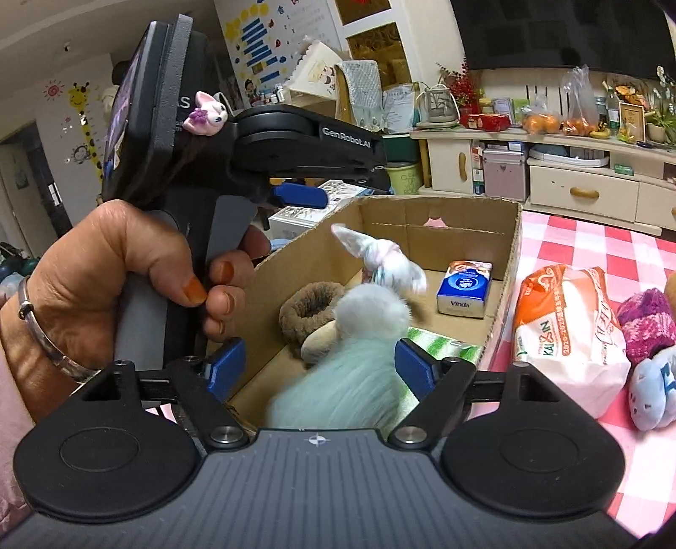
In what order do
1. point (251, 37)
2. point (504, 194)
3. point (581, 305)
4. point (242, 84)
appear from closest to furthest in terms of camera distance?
point (581, 305)
point (504, 194)
point (251, 37)
point (242, 84)

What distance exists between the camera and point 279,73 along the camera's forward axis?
220.3 centimetres

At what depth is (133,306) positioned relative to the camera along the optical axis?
137 mm

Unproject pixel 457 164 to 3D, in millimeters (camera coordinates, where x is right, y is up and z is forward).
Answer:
(605, 494, 1305)

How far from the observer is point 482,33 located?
1010 millimetres

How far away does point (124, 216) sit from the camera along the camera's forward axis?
11.8 cm

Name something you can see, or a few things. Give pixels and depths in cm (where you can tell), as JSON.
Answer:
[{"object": "pale blue soft toy", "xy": [652, 388]}, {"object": "mint fluffy toy", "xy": [359, 380]}, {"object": "brown furry ring", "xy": [310, 308]}, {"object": "green striped cloth", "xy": [444, 344]}, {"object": "orange-and-white packet", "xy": [566, 333], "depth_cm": 17.3}]

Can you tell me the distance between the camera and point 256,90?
98.74 inches

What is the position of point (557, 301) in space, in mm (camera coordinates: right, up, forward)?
(173, -21, 191)

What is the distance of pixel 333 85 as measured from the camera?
1.36 m

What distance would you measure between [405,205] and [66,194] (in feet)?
13.61

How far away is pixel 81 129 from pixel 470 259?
4242mm

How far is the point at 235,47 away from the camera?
2366mm

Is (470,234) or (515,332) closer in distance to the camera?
(515,332)

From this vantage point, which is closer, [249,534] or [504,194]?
[249,534]

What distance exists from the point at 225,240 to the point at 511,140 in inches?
51.59

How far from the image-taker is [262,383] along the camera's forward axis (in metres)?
0.30

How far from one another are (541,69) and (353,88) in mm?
919
